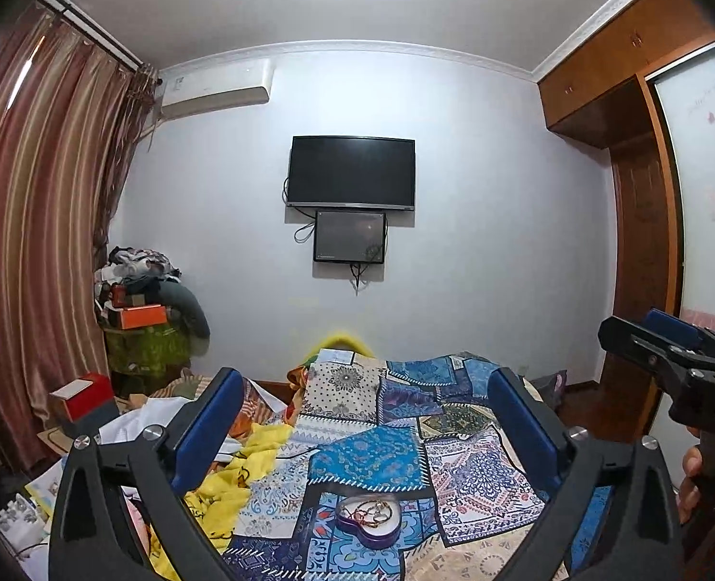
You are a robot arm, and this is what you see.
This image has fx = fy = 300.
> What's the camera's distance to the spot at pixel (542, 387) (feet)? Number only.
5.1
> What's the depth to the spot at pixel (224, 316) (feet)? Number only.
5.7
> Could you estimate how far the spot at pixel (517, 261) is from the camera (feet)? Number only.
5.7
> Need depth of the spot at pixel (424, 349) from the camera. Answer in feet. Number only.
5.9
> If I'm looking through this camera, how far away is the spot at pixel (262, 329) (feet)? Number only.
5.8
